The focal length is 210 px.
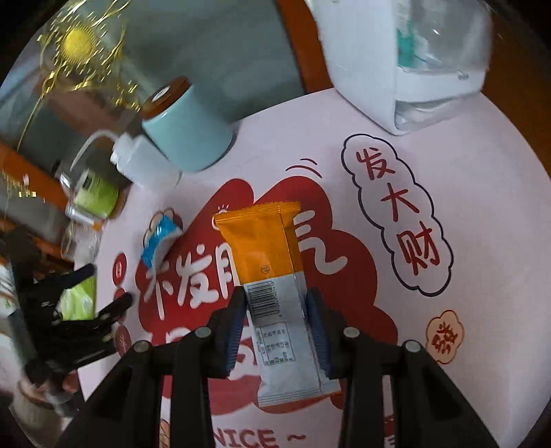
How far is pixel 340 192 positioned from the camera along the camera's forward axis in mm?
228

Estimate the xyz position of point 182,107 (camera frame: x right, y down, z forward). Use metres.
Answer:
(-0.120, -0.166, 0.211)

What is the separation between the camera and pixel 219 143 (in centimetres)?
28.8

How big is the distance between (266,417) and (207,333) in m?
0.177

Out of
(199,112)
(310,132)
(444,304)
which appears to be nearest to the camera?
(444,304)

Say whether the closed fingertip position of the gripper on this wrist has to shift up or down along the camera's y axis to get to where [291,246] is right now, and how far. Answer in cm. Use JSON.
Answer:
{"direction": "up", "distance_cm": 3.1}

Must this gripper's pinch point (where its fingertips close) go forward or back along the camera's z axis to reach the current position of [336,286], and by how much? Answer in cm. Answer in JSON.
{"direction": "forward", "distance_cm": 6.7}

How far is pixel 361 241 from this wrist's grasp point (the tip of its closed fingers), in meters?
0.118

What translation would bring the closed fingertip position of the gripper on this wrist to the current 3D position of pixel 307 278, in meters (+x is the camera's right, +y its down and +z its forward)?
(0.030, 0.005, 0.078)

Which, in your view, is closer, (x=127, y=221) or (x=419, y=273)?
(x=419, y=273)

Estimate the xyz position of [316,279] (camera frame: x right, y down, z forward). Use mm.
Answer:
(40, 42, 204)

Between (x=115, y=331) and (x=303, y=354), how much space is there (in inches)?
13.76

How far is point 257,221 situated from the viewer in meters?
0.124

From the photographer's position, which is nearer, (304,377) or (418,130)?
(304,377)

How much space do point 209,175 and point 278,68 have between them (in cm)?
23.6

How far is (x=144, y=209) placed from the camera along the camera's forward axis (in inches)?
13.06

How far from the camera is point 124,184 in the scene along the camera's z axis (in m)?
0.376

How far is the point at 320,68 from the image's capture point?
27.7 centimetres

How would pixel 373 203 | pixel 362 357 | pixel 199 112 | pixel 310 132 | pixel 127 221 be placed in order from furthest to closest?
pixel 127 221
pixel 310 132
pixel 199 112
pixel 373 203
pixel 362 357

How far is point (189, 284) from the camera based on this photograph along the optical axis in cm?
24.6

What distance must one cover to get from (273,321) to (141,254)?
0.852 feet

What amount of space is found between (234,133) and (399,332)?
0.365 meters

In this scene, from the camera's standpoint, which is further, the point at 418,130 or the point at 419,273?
the point at 418,130

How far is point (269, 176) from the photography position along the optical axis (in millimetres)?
266

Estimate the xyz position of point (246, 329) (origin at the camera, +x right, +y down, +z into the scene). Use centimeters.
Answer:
(-3.2, 9.8, 20.5)

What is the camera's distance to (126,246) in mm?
315

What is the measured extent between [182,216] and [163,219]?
0.095 ft
